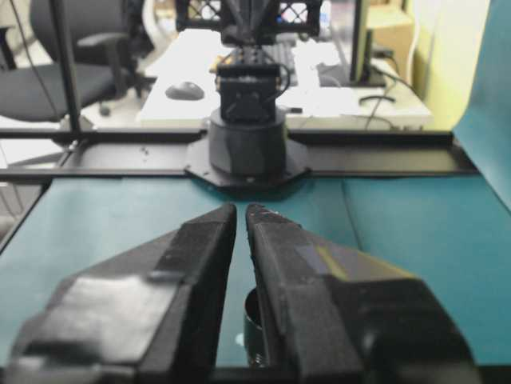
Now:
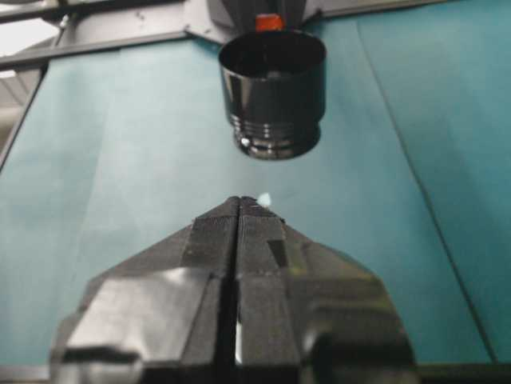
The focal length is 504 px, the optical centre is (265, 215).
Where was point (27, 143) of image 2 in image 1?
[18, 251]
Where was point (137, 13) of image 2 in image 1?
[143, 148]
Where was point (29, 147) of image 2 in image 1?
[19, 255]
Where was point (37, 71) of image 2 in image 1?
[39, 187]
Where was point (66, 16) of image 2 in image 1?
[76, 141]
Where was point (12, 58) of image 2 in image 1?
[15, 171]
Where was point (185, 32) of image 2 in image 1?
[185, 171]
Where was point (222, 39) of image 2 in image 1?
[218, 182]
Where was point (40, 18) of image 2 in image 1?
[51, 139]
